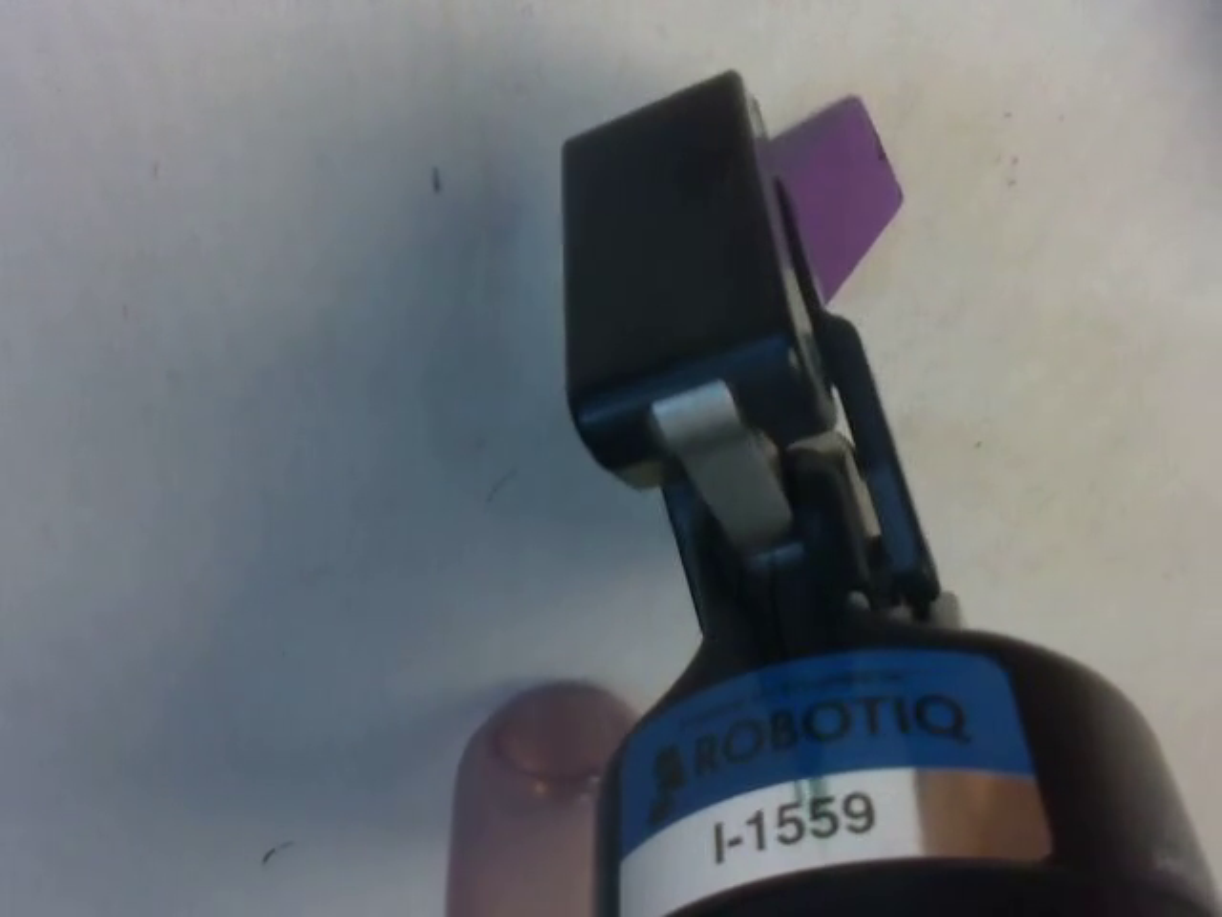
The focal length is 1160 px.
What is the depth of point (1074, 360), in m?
0.295
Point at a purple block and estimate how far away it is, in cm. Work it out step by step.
Position in the image: (829, 161)
Edge pixels: (808, 119), (866, 252)
Size in the image = √((866 − 808)² + (252 − 119)²) = 145 px
Physical size ≈ 3.3 cm
Depth = focal length × physical size / size in the image = 1160 × 3.3 / 145 = 26.4 cm
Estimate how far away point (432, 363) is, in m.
0.282
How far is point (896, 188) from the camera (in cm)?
26.1
